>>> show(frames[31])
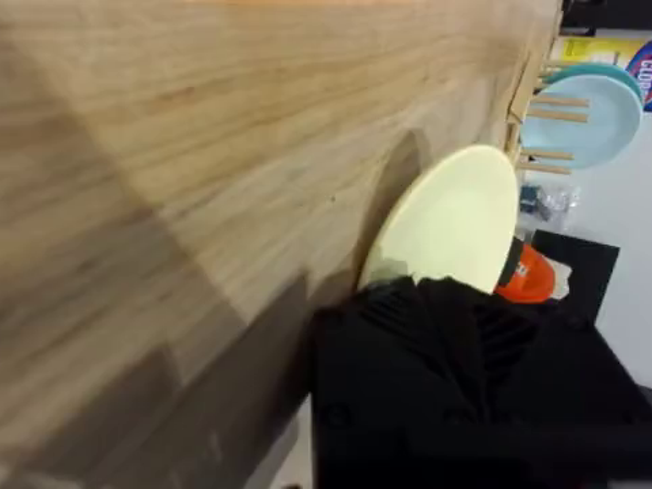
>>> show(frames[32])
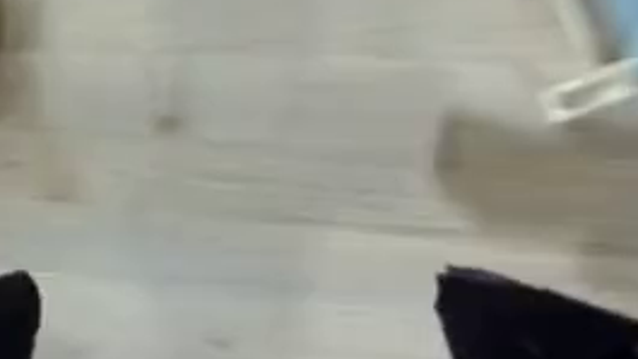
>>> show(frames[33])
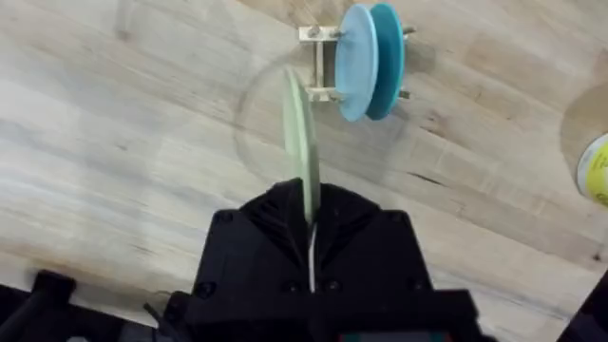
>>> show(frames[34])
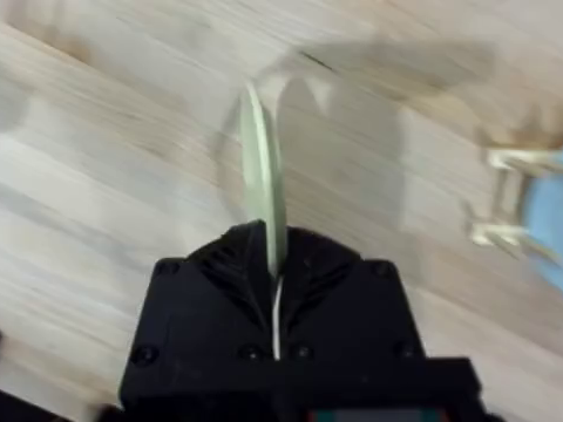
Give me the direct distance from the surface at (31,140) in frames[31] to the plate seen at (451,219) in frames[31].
Estimated: 6.9 inches.

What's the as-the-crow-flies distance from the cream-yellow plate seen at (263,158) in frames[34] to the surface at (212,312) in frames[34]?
That's roughly 2.8 inches.

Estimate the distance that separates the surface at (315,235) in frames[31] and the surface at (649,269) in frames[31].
It comes to 95.9 inches.

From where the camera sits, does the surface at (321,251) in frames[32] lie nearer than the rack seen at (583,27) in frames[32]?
no

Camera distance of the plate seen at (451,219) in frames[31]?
I'd say 8.3 inches.

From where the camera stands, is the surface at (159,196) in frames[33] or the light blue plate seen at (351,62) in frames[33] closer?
The nearer one is the light blue plate seen at (351,62) in frames[33].

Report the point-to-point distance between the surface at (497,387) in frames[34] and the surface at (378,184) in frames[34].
It comes to 9.7 inches.

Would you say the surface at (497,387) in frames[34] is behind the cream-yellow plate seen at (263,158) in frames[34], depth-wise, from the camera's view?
yes

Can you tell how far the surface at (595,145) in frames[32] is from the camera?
16.7 inches from the camera.

